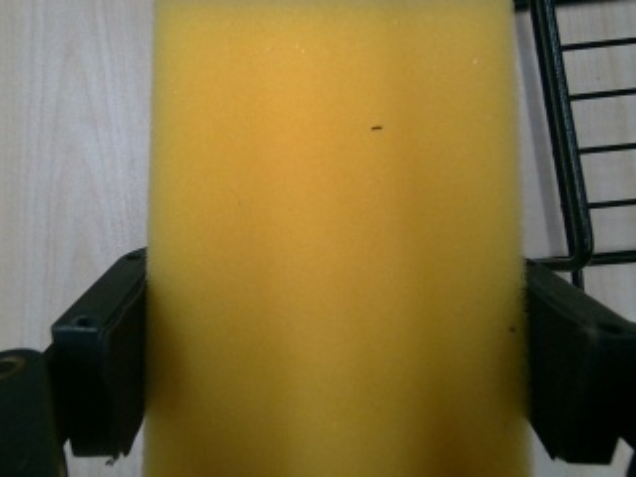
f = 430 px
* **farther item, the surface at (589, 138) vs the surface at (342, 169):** The surface at (589, 138)
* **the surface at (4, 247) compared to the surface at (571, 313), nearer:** The surface at (571, 313)
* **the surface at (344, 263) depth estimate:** 7 cm
